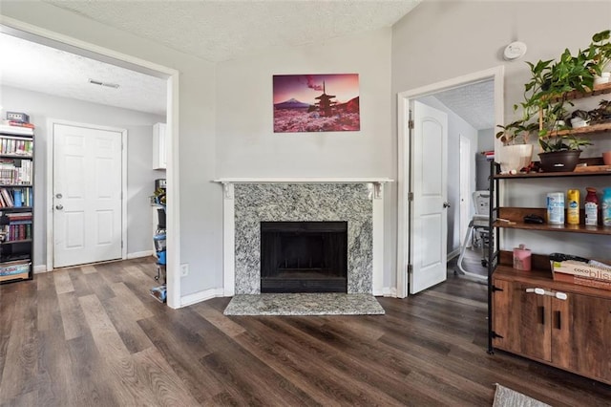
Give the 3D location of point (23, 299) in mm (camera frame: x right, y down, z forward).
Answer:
(-2908, 989, 2662)

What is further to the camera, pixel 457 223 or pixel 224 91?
pixel 457 223

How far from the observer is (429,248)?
9.65ft

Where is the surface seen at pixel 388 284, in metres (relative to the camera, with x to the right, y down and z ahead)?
(0.88, 0.86, 2.74)

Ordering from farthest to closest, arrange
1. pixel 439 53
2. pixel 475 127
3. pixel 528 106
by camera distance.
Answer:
pixel 475 127 > pixel 439 53 > pixel 528 106

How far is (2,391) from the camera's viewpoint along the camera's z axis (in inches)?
56.1

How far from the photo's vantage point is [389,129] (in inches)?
106

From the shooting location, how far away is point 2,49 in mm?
2580

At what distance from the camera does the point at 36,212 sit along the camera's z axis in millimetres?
3578

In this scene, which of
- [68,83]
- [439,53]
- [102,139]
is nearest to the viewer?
[439,53]

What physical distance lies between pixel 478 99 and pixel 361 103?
7.37 feet

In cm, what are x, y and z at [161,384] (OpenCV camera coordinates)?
(-82, 104, 148)

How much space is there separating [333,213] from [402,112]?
123 cm

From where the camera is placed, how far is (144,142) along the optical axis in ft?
14.8

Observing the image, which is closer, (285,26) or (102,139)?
(285,26)

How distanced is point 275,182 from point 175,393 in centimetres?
186

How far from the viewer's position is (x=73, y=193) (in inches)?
152

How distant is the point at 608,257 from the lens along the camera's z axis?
5.36 ft

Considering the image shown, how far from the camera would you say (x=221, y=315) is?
7.59ft

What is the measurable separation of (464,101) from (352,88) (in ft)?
7.14

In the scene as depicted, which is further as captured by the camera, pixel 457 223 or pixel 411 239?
pixel 457 223

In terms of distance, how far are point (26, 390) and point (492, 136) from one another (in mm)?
7507

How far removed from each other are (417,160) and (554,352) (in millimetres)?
1834
